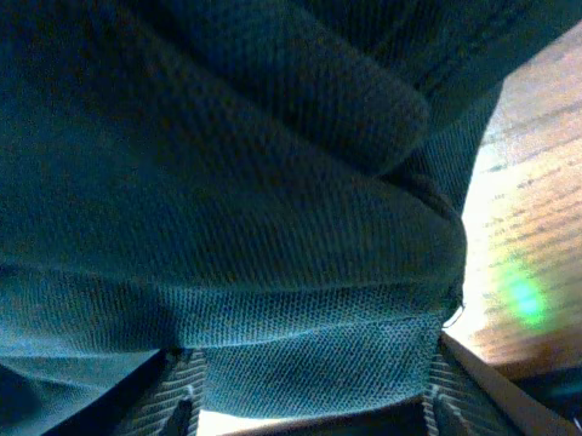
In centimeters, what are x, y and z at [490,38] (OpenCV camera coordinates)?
(3.9, -3.6, 7.5)

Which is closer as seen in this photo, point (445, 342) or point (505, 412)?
point (505, 412)

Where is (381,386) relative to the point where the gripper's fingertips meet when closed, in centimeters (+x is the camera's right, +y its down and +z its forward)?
(1.7, 0.6, -0.1)

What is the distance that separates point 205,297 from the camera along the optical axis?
84 millimetres

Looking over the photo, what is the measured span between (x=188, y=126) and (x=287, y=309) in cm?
4.2

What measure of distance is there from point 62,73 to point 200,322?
0.055m

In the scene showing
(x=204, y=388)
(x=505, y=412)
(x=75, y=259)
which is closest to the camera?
(x=505, y=412)

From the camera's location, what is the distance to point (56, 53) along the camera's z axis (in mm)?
68

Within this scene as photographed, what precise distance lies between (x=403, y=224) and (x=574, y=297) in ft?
0.325

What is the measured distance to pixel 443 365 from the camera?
77 millimetres

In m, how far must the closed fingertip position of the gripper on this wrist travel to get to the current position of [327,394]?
0.013

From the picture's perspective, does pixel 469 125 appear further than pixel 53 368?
No

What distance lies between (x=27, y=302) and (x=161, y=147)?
2.19 inches

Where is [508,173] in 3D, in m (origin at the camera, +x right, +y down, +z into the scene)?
(0.060, -0.012, 0.105)

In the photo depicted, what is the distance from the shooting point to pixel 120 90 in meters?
0.068

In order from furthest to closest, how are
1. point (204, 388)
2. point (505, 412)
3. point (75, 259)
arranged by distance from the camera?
point (204, 388) → point (75, 259) → point (505, 412)

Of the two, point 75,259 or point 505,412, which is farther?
point 75,259

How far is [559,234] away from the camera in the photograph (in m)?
0.116

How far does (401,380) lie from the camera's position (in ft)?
0.302

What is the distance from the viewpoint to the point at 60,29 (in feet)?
0.221

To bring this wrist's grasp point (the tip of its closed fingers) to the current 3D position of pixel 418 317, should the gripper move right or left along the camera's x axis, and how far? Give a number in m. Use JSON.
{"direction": "right", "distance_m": 0.024}

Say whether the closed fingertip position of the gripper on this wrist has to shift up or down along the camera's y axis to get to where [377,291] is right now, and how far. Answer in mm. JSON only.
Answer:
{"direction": "up", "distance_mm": 19}

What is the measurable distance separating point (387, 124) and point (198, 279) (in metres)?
0.047

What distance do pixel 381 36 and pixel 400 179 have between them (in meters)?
0.030

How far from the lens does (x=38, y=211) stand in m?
0.078

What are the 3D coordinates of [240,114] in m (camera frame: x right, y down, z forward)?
(-0.009, -0.018, 0.069)

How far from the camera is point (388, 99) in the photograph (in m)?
0.071
